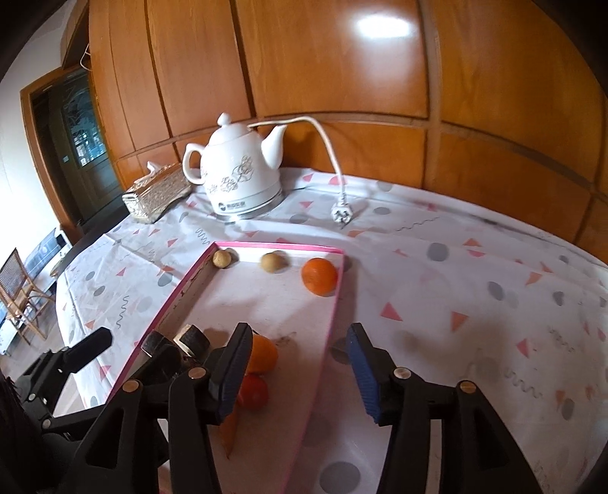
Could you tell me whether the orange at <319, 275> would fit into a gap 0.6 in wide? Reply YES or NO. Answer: NO
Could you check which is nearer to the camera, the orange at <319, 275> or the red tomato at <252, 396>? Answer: the red tomato
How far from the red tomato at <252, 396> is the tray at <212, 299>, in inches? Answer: around 6 in
